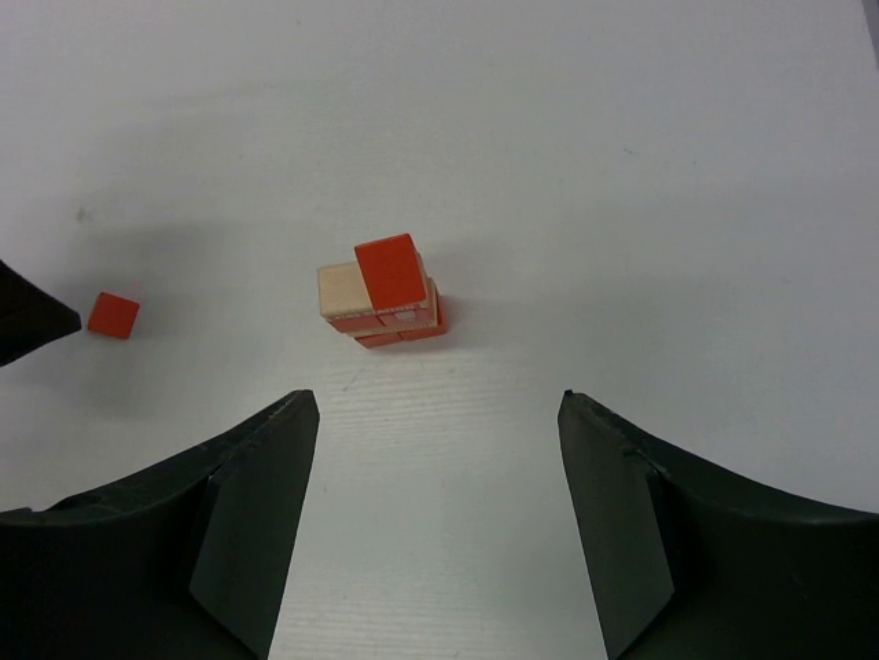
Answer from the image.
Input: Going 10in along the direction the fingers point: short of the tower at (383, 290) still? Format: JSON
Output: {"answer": false}
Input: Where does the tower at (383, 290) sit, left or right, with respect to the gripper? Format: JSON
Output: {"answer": "left"}
